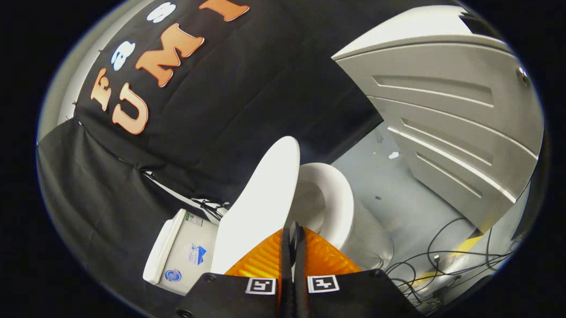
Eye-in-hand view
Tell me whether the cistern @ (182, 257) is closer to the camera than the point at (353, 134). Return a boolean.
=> true
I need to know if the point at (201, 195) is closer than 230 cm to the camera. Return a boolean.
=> true
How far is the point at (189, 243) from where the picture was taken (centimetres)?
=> 49.4 cm
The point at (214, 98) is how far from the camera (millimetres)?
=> 868 mm
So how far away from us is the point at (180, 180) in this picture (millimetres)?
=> 1170 mm
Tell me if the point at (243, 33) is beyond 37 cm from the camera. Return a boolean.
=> true
